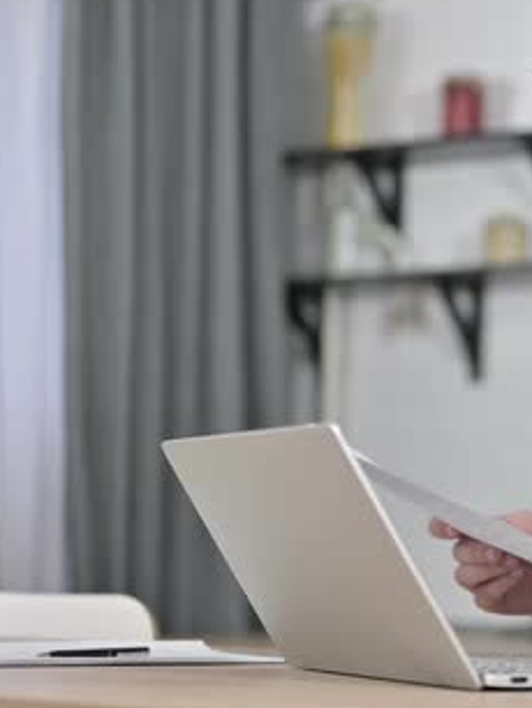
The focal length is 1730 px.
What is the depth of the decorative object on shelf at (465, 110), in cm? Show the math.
Opposite edges: (463, 75), (463, 137)
Actual span across the view ≈ 13.0 cm
Span in pixels = 137 - 75 = 62 px
Depth = focal length × actual span / span in pixels = 1730 × 13.0 / 62 = 362.7 cm
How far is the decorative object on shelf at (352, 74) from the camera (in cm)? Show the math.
Opposite edges: (349, 1), (349, 146)
Actual span across the view ≈ 31.8 cm
Span in pixels = 146 - 1 = 145 px
Depth = focal length × actual span / span in pixels = 1730 × 31.8 / 145 = 379.4 cm
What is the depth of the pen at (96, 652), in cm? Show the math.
Opposite edges: (43, 654), (150, 651)
Actual span across the view ≈ 9.2 cm
Span in pixels = √((150 - 43)² + (654 - 651)²) = 107 px
Depth = focal length × actual span / span in pixels = 1730 × 9.2 / 107 = 148.7 cm
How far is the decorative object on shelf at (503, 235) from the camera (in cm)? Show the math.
Opposite edges: (505, 213), (505, 263)
Actual span across the view ≈ 10.2 cm
Span in pixels = 263 - 213 = 50 px
Depth = focal length × actual span / span in pixels = 1730 × 10.2 / 50 = 352.9 cm
